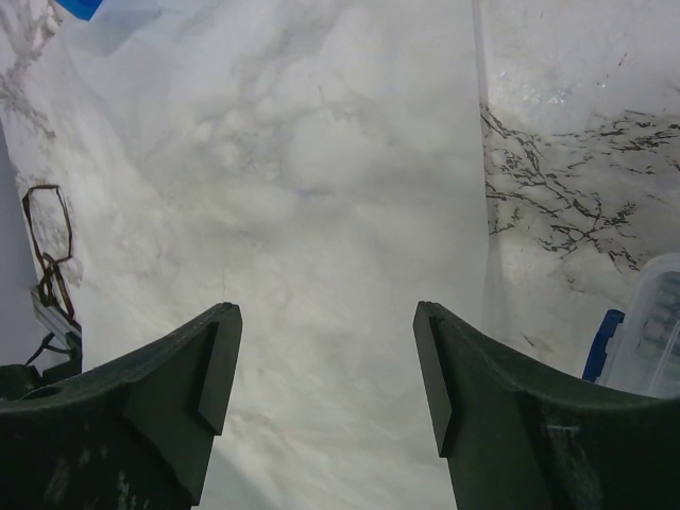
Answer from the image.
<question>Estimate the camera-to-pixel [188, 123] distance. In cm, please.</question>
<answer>33.7 centimetres</answer>
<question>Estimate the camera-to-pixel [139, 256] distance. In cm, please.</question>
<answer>45.8 centimetres</answer>
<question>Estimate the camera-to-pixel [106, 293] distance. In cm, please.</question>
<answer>55.3 centimetres</answer>
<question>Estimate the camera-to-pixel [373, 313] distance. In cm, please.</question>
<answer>25.9 centimetres</answer>
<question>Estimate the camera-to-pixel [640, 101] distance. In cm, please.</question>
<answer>15.2 centimetres</answer>
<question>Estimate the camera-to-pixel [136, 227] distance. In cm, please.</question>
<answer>44.4 centimetres</answer>
